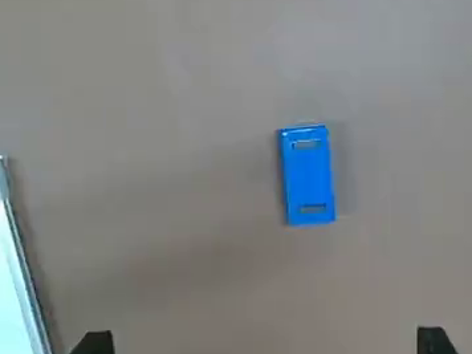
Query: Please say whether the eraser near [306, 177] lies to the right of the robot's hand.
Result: Yep
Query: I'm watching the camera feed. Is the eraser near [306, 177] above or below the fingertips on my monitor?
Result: Above
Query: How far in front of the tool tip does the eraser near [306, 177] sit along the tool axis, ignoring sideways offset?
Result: 0.400 meters
